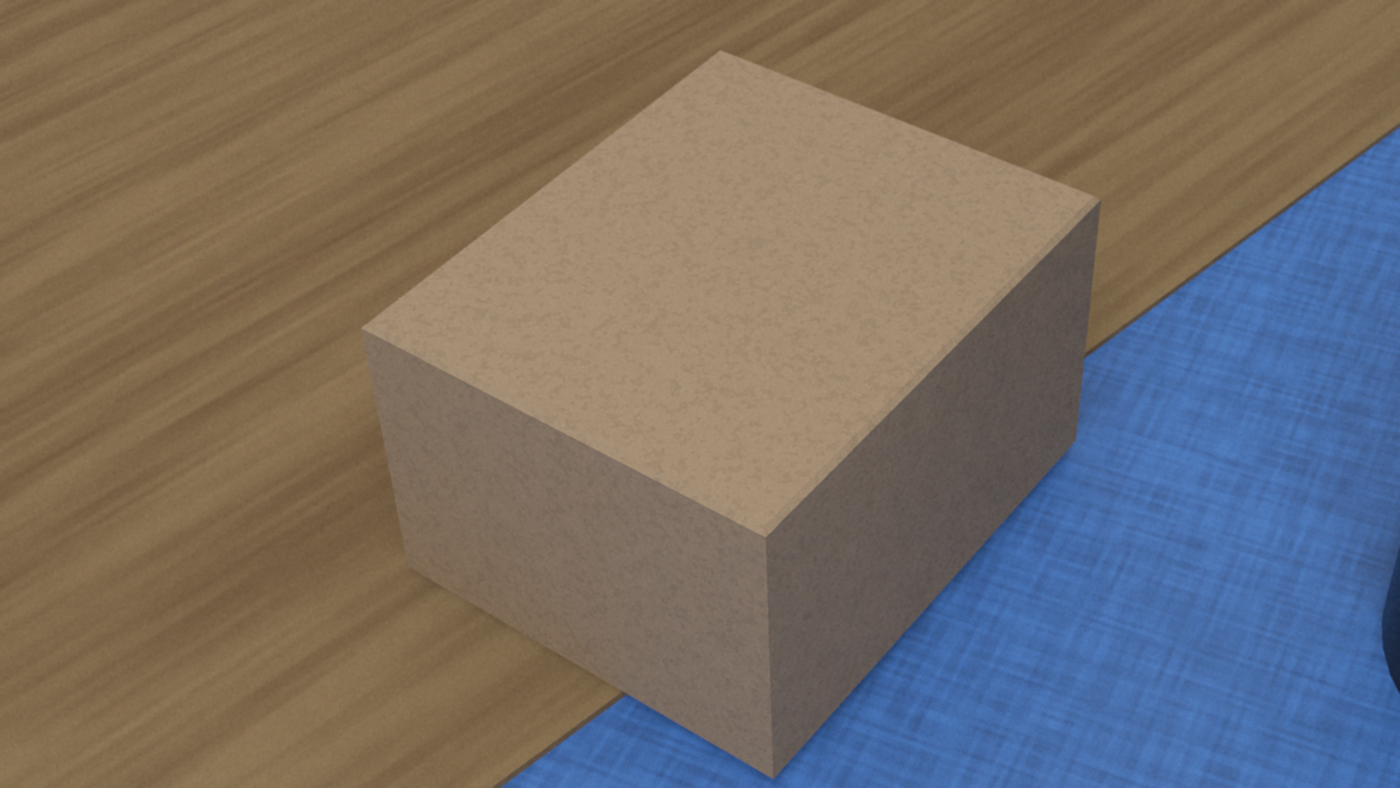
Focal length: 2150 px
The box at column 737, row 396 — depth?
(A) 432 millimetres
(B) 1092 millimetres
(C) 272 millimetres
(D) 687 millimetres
C
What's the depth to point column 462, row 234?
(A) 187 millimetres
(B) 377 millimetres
B
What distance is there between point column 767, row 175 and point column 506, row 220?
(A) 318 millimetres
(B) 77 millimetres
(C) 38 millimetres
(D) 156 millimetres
C
